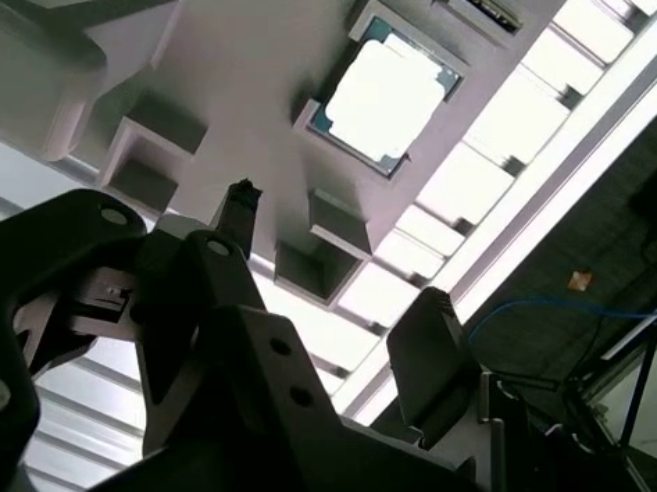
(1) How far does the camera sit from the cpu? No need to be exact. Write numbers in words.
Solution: Ten inches.
